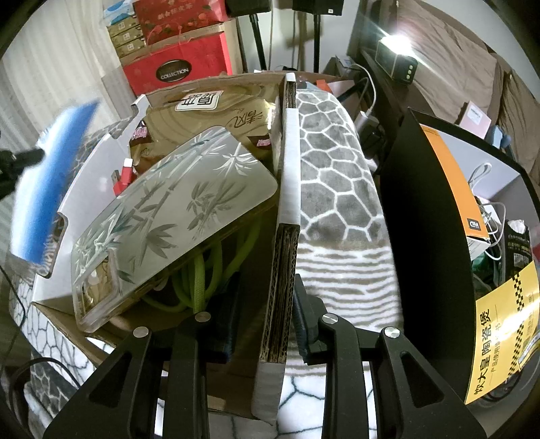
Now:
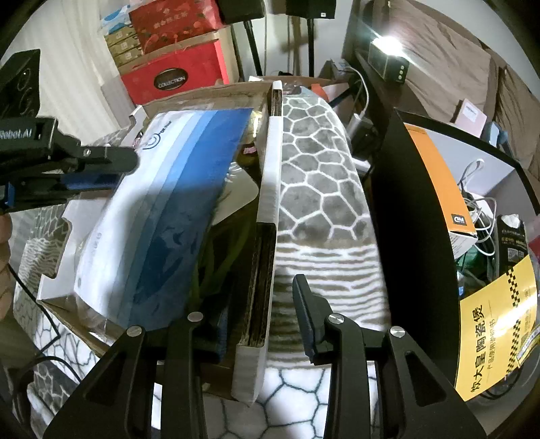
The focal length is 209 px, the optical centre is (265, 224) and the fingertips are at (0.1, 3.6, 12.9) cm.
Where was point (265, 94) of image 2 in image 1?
[278, 86]
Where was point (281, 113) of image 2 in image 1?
[295, 106]
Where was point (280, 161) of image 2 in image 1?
[299, 156]
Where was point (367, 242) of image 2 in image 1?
[381, 244]
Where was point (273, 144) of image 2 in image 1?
[291, 137]
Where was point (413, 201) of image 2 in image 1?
[428, 203]
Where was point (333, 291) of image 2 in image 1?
[348, 295]
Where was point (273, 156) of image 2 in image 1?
[292, 151]
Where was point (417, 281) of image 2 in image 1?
[431, 286]
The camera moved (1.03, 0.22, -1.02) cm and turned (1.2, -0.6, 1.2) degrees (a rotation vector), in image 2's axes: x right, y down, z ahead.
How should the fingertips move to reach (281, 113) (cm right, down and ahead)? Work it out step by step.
In image 1: (295, 106)
Lens distortion: too large to triangulate
Depth by eye ≈ 14.3 cm
Right of the camera ≈ 1.3 cm
Down from the camera ≈ -8.5 cm
Offset = (right, down, depth) - fingertips = (1.3, -8.5, 14.3) - (0.1, 3.6, 12.9) = (1.2, -12.1, 1.4) cm
Between the fingers? no
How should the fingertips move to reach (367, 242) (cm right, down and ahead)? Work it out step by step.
In image 1: (381, 244)
Lens distortion: too large to triangulate
Depth by eye ≈ 15.1 cm
Right of the camera ≈ 8.1 cm
Down from the camera ≈ 1.5 cm
Offset = (right, down, depth) - fingertips = (8.1, 1.5, 15.1) - (0.1, 3.6, 12.9) = (8.0, -2.1, 2.2) cm
Between the fingers? no
